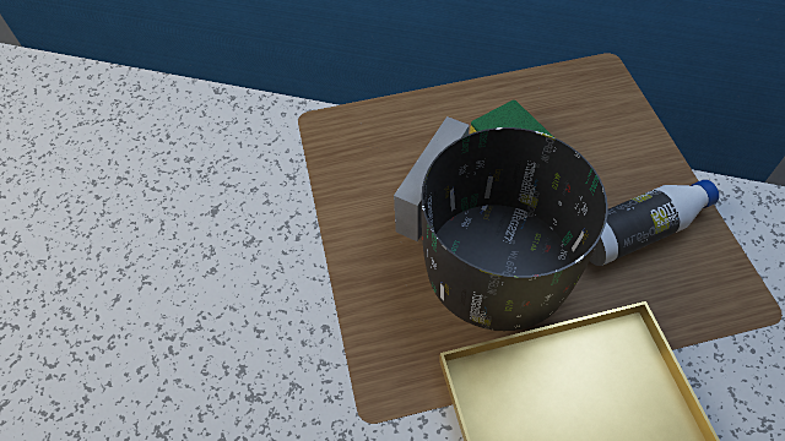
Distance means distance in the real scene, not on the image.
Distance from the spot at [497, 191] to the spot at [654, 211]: 17 centimeters
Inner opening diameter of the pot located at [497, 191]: 17 centimeters
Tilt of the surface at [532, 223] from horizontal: 1°
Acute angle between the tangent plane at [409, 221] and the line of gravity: 0°
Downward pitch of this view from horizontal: 56°
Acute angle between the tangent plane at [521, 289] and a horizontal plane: 90°
